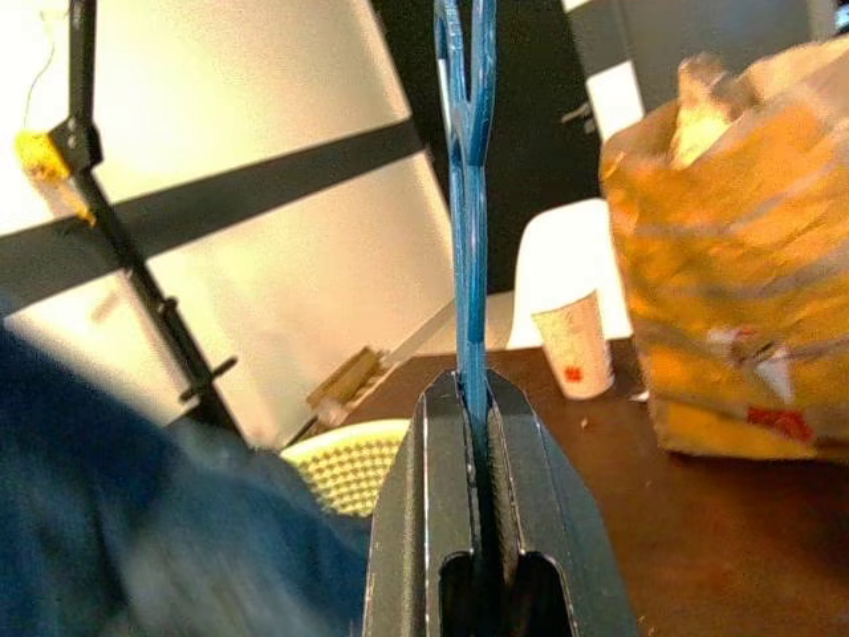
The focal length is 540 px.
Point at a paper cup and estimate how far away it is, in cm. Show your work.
Location: (576, 348)
Edge pixels: (548, 359), (604, 340)
Size in the image = sqrt((604 - 548)**2 + (359 - 340)**2) = 59 px
Real size ~ 6.3 cm
Depth = focal length * real size / size in the image = 540 * 6.3 / 59 = 57.7 cm
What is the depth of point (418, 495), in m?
0.07
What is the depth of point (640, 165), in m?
0.34
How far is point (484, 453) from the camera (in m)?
0.09
